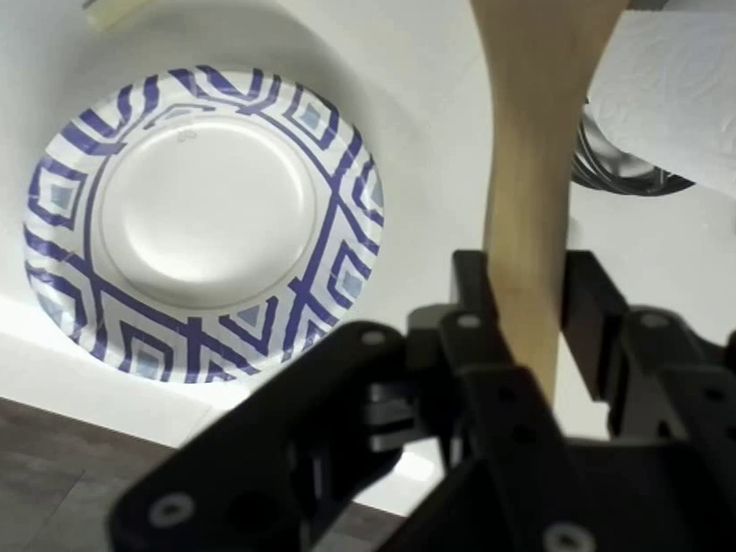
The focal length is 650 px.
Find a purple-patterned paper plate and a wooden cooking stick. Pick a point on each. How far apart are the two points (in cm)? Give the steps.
Purple-patterned paper plate: at (204, 338), depth ≈ 31.6 cm
Wooden cooking stick: at (534, 116), depth ≈ 16.0 cm
Offset across the image ≈ 15.1 cm
Depth offset = 31.6 − 16.0 = 15.6 cm
Total distance = √(offset across the image² + depth offset²) = √(15.1² + 15.6²) = 21.7 cm
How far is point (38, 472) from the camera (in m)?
1.31
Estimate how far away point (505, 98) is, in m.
0.16
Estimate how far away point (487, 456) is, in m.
0.08
